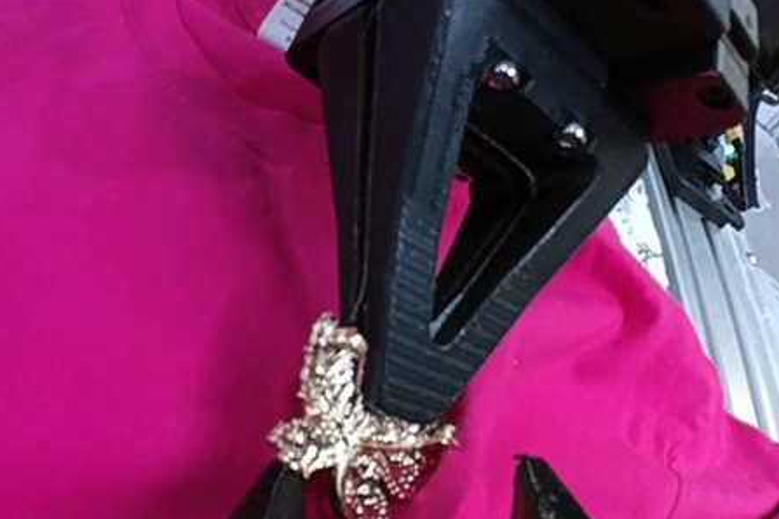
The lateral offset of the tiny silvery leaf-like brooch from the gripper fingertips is 0.005 m left.
